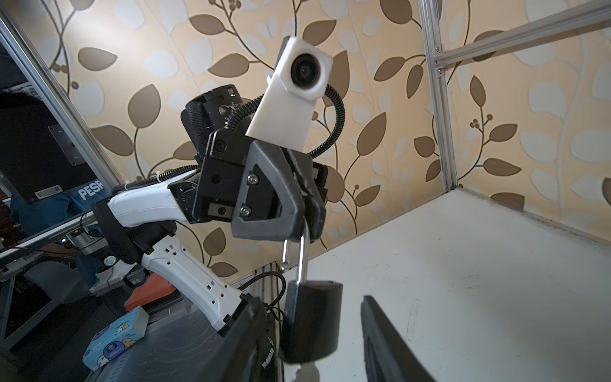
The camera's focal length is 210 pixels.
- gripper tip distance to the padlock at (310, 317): 5 mm.
